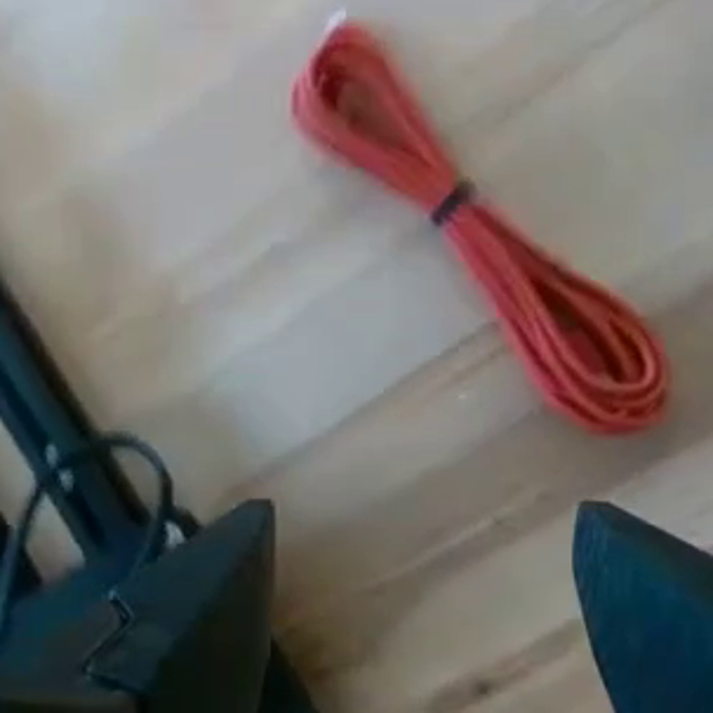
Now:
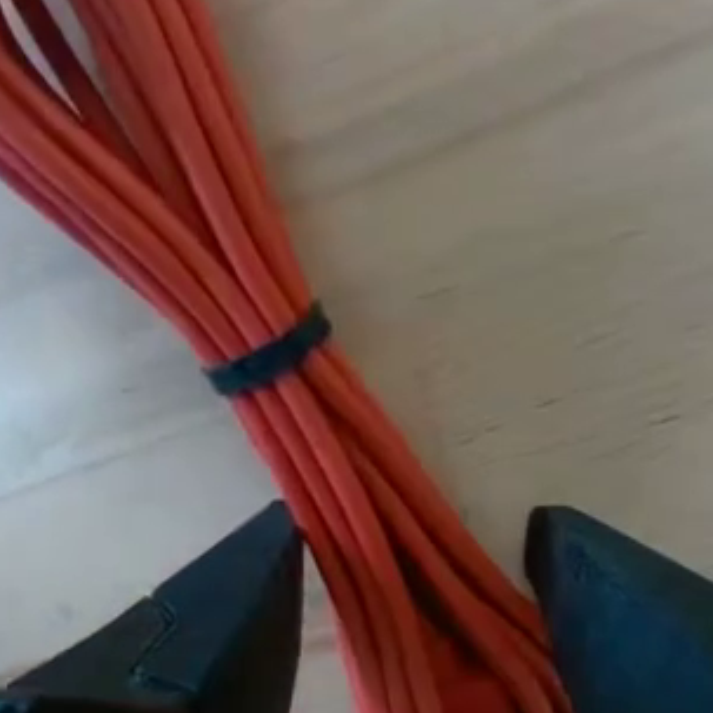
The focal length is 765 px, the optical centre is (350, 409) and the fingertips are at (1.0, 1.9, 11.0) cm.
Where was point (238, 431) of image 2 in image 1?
[451, 246]
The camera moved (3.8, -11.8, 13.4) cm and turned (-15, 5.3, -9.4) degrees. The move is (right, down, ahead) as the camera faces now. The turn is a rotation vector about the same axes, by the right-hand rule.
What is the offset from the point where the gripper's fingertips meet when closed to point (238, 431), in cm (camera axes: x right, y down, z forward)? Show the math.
In image 1: (451, 246)
Lens distortion: small
With the camera's turn undone = (451, 246) rotated by (15, -5.3, 9.4) degrees = (430, 38)
Shift in y = 38 - 431 = -393 px
Pixels from centre = 38 - 409 = -371 px
Depth = (focal length × move down - pixels from centre × move ahead) / shift = (765 × (-11.8) - (-371) × 13.4) / (-393) = (-9027 - (-4971.4)) / (-393) = -4055.6 / (-393) = 10.3 cm
Right of the camera = (x - centre x) × depth / focal length = (238 - 350) × 10.3 / 765 = -1.5 cm
Down from the camera = (y - centre y) × depth / focal length = (431 - 409) × 10.3 / 765 = 0.3 cm
From the fingertips = (right, down, depth) - fingertips = (-1.5, 0.3, 10.3) - (1.0, 1.9, 11.0) = (-2.5, -1.6, -0.7) cm
If I closed now, would that point be between the fingertips? maybe
